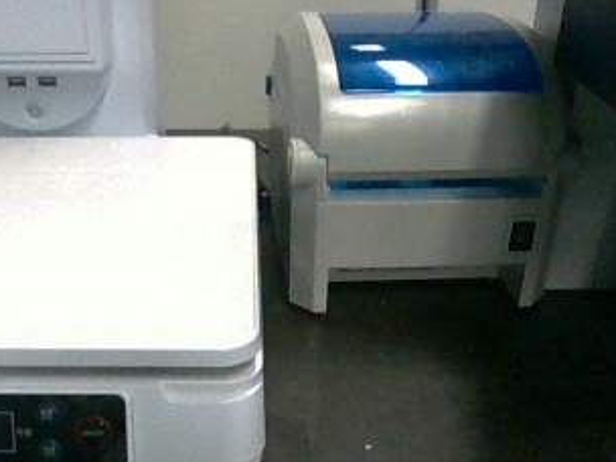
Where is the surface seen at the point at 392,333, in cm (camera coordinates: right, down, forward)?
(5.3, 6.7, 53.5)

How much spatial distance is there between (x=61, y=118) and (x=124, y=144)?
0.329 feet

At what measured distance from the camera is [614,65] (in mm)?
453

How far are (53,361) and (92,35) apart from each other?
33.2 centimetres

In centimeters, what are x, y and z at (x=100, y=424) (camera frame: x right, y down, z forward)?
(-9.3, 8.6, 35.2)

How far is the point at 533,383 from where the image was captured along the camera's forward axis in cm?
49.1

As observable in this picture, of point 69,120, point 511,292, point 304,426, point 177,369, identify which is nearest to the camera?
point 177,369

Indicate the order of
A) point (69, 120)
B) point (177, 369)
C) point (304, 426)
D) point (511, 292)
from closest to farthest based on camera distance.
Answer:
point (177, 369) → point (304, 426) → point (511, 292) → point (69, 120)

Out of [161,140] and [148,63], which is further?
[148,63]

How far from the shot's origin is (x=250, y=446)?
37.4 centimetres

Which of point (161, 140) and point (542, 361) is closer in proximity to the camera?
point (542, 361)

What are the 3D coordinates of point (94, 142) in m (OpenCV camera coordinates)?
(-0.155, -0.063, 0.589)

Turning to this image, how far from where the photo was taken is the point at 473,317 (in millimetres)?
557

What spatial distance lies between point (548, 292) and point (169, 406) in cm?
32.5

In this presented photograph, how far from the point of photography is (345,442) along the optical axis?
1.422 ft

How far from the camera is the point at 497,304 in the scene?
57.2cm

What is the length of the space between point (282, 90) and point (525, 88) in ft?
0.543

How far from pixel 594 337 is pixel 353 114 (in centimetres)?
21.2

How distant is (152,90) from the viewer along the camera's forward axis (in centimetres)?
67.4

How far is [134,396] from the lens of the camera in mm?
353

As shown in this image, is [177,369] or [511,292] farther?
[511,292]

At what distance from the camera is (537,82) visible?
0.518m

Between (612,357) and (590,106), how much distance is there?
0.154m
